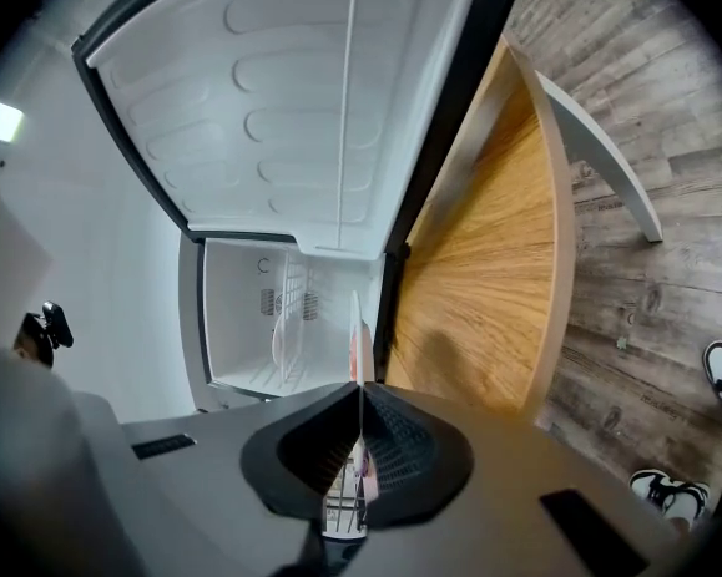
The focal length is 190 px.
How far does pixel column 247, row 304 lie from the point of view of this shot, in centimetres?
56.5 cm, roughly.

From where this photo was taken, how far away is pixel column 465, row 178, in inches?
I'd estimate 7.4 in.

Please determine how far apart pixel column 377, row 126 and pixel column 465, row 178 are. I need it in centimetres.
Estimated: 11.6 cm.

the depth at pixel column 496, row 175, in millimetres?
I'd say 133 mm.

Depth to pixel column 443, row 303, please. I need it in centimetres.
It's 22.0 cm away.

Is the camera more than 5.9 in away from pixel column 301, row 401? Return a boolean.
false

